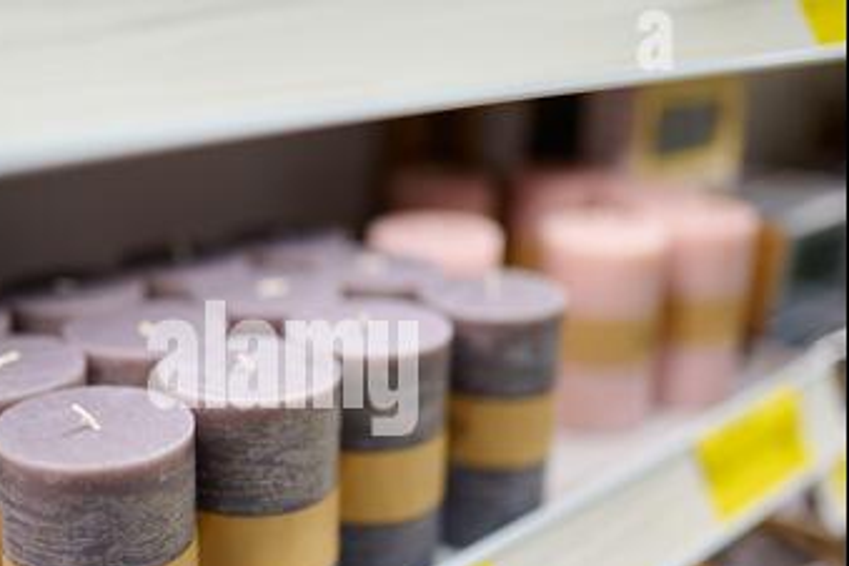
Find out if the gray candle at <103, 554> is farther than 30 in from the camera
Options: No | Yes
No
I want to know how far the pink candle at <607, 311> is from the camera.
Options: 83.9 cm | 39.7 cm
83.9 cm
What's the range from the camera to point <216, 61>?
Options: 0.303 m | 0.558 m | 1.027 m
0.558 m
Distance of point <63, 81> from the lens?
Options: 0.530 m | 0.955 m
0.530 m
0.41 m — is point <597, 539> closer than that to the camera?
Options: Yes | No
No
